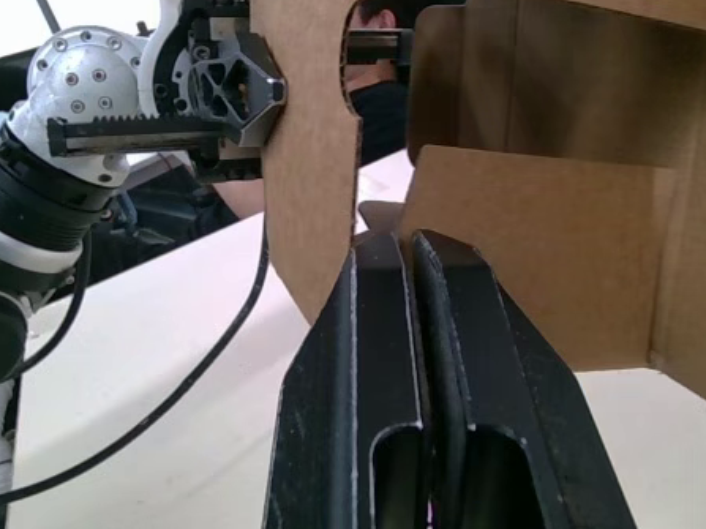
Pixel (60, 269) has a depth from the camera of 30.4 cm.
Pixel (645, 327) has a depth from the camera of 11.8 cm.
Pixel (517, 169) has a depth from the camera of 10.3 cm.
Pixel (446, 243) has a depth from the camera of 9.0 cm.
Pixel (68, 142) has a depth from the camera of 17.6 cm.
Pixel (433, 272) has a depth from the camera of 8.2 cm.
